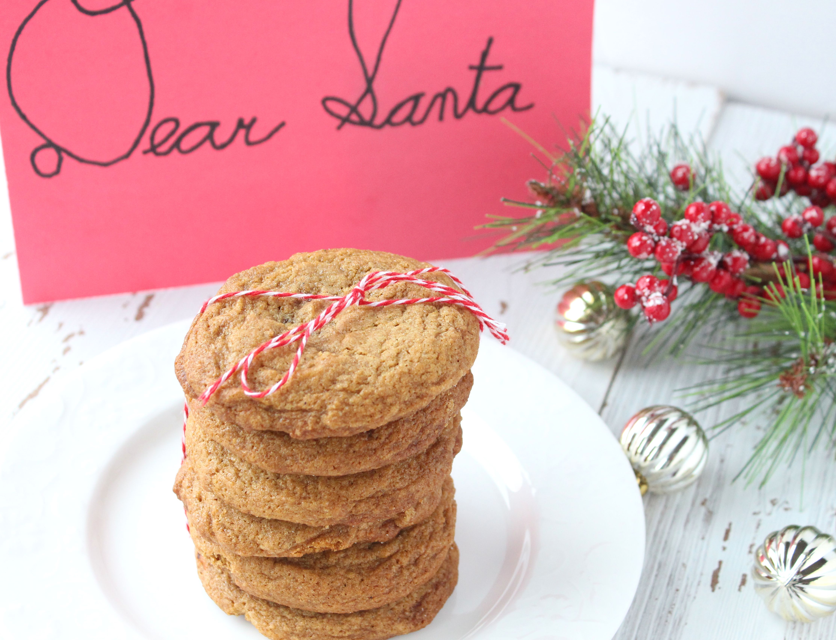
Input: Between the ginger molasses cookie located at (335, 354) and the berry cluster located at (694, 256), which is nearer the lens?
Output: ginger molasses cookie
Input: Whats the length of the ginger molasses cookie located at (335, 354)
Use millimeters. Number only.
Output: 80
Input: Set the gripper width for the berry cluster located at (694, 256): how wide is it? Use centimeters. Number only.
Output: 5.1
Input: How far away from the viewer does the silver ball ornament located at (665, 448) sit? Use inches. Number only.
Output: 15.7
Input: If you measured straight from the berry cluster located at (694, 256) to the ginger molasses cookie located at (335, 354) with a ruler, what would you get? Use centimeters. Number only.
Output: 14.4
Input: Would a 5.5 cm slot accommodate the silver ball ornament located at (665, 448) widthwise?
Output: Yes
